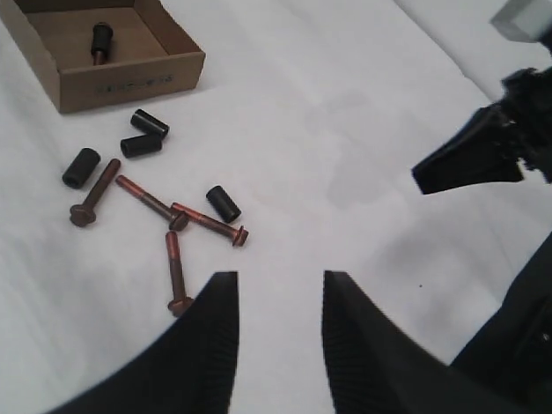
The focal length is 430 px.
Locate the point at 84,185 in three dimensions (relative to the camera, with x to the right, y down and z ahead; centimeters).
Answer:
(-15.5, -1.8, 35.4)

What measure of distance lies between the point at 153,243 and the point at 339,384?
27.6 centimetres

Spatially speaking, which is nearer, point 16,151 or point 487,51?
point 16,151

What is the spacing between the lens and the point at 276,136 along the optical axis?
486mm

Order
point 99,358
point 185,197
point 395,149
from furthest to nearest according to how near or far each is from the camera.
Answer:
point 395,149 > point 185,197 > point 99,358

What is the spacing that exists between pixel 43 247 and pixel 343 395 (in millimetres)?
290

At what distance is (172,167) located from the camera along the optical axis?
0.400m

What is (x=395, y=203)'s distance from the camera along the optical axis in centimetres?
49.5

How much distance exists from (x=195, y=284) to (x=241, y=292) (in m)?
0.039

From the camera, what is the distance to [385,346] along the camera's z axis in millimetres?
80

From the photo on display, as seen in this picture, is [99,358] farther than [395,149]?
No

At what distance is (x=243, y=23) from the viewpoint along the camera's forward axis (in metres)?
0.581

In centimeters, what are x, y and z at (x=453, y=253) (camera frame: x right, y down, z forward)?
(19.6, 5.1, 48.5)

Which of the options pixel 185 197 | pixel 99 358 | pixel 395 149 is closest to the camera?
pixel 99 358

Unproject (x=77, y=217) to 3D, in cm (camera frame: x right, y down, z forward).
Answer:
(-15.0, 0.7, 33.1)

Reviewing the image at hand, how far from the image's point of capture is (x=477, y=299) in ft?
1.499

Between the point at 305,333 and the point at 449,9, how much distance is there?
607 mm

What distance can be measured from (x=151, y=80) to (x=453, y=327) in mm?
371

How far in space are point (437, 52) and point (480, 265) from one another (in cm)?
43.8

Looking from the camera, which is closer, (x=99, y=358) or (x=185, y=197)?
(x=99, y=358)

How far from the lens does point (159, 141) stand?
0.392m

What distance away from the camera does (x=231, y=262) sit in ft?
1.211

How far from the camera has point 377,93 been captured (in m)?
0.614
